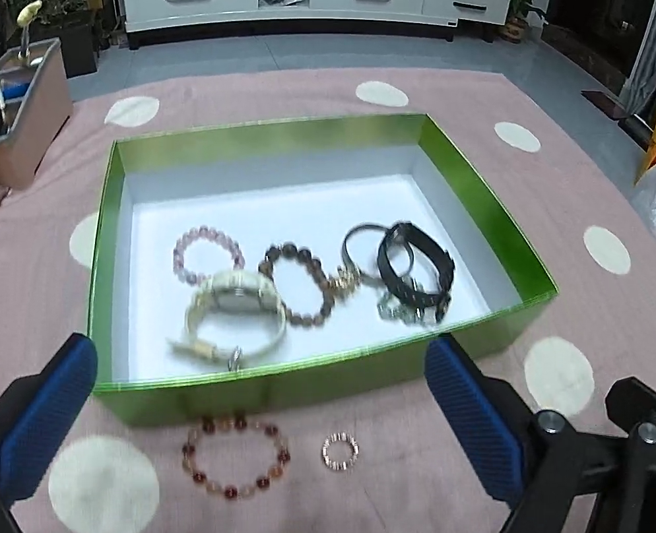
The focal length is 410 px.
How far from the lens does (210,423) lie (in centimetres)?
22.5

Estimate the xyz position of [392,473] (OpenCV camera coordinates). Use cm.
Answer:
(4.4, 12.7, 22.5)

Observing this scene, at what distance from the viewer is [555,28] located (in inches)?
86.56

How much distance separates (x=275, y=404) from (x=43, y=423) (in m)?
0.16

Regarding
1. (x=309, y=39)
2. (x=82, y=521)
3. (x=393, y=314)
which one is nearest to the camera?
(x=82, y=521)

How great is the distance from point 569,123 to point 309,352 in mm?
1822

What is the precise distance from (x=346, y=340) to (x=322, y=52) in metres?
1.64

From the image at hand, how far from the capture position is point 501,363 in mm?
281

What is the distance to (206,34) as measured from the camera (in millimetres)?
1568

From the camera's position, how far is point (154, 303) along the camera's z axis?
0.27 metres

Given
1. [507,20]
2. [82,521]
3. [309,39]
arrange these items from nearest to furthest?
[82,521]
[309,39]
[507,20]

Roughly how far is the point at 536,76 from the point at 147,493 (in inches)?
92.45

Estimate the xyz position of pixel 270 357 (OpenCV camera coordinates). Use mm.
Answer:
(-36, 60, 260)

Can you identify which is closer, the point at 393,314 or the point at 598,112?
the point at 393,314

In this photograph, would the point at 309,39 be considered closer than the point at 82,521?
No

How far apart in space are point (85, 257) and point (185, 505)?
0.21 metres

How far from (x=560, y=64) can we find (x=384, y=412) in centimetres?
270.4

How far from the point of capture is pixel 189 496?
0.20m

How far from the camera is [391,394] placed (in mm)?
258

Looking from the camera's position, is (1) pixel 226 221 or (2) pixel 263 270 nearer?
(2) pixel 263 270

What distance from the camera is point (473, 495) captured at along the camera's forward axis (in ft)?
0.72

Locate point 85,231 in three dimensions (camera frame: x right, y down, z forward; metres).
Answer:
(-0.207, -0.026, 0.302)

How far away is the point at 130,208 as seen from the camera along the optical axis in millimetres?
308
